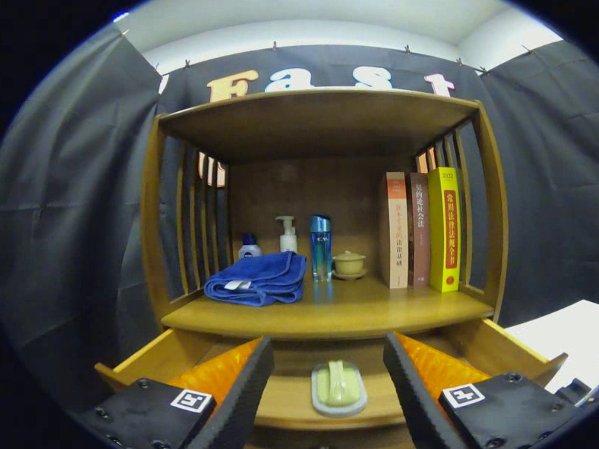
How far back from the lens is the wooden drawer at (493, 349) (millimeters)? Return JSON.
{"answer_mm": 224}
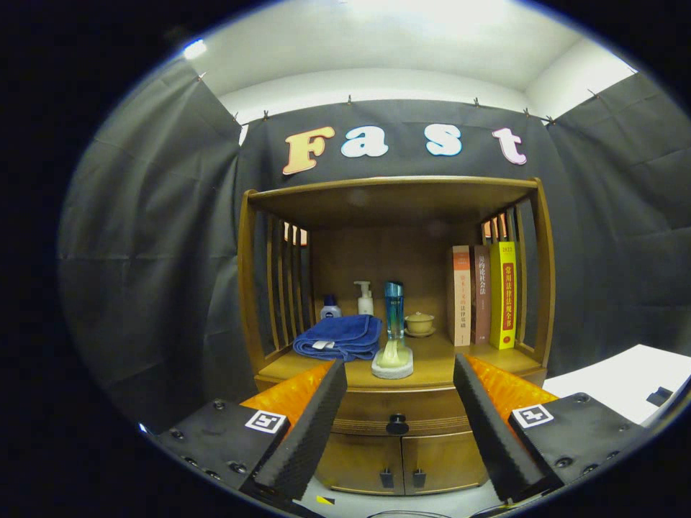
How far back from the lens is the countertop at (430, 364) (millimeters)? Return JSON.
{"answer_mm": 422}
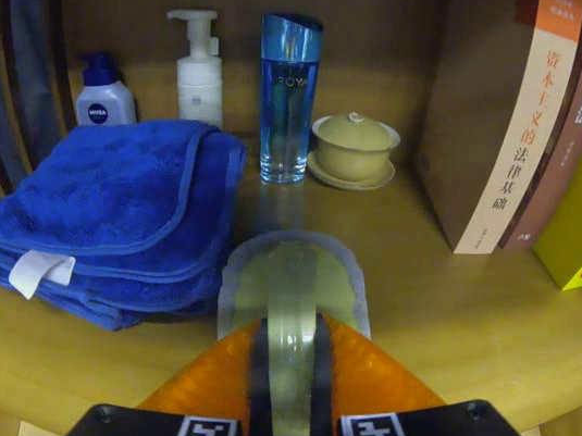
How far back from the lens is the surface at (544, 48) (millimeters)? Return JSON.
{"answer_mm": 167}
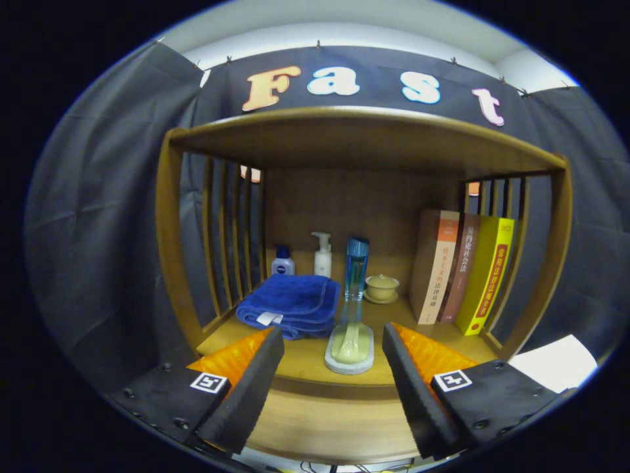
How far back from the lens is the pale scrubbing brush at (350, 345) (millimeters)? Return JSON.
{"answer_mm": 289}
